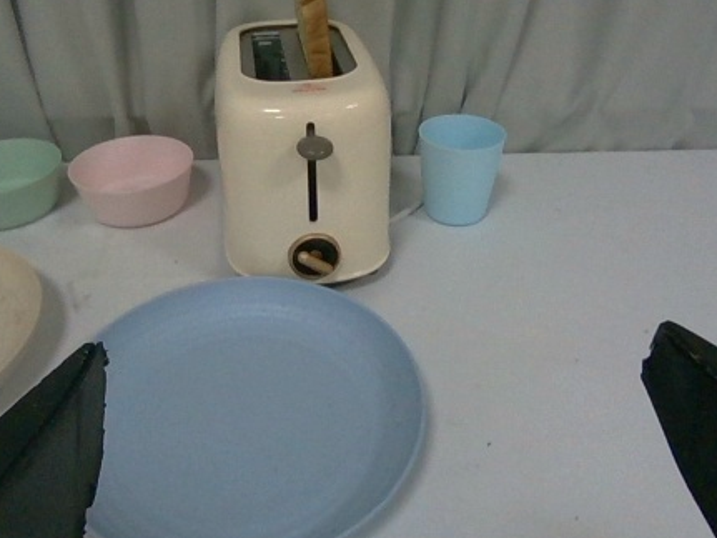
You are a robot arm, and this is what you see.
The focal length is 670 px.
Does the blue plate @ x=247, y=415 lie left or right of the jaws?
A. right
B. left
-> B. left
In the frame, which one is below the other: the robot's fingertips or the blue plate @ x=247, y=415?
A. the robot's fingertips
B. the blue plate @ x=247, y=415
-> B. the blue plate @ x=247, y=415
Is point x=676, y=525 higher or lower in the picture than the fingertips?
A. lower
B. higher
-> A. lower
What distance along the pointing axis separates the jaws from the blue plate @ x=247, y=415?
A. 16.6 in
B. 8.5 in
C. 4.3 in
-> B. 8.5 in
